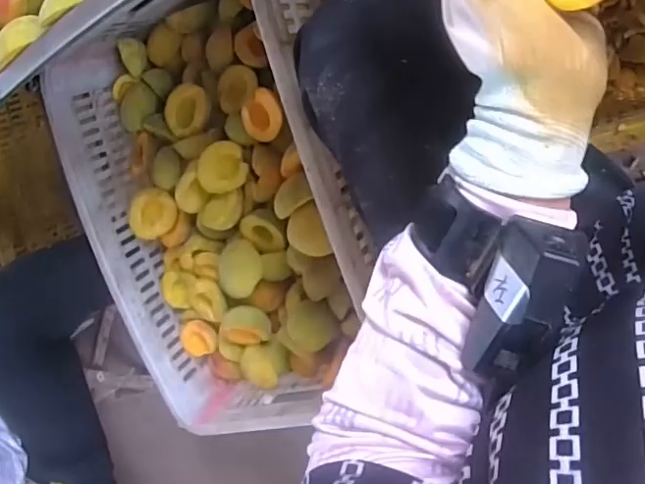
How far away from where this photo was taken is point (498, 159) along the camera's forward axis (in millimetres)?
244

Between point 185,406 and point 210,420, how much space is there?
2.28 inches

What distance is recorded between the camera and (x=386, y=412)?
0.860 feet

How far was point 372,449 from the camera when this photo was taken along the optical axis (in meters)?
0.261

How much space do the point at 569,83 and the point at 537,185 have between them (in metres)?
0.047

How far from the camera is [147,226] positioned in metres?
0.769

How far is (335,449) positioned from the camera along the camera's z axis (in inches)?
10.67

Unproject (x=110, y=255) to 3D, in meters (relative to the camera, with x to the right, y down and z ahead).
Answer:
(-0.283, 0.011, 0.755)

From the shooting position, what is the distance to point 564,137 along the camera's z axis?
0.793 ft

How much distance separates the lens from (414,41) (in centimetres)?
33.9

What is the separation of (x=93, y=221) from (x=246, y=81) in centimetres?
27.0

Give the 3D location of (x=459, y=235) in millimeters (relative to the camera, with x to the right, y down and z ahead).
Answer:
(59, -3, 252)

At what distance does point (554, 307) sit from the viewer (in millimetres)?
212

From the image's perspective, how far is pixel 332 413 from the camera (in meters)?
0.282

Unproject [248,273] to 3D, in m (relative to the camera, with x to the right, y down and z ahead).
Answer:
(-0.088, 0.034, 0.700)
